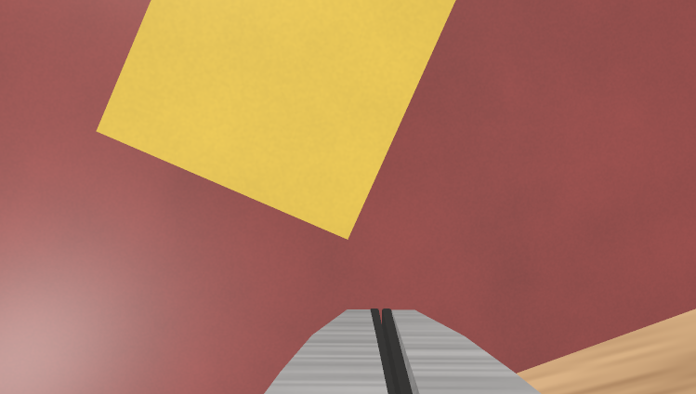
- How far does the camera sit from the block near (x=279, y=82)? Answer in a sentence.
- From the lens, the block near (x=279, y=82) is about 0.08 m away.
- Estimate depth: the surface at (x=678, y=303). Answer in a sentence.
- The estimated depth of the surface at (x=678, y=303) from the camera is 0.14 m.
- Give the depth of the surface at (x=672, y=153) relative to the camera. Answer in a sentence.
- Relative to the camera, the surface at (x=672, y=153) sits at a depth of 0.14 m.
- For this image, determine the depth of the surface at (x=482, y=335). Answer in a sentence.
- The z-distance from the camera to the surface at (x=482, y=335) is 0.14 m.
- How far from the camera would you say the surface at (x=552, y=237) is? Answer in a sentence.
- From the viewpoint of this photo, the surface at (x=552, y=237) is 0.14 m away.
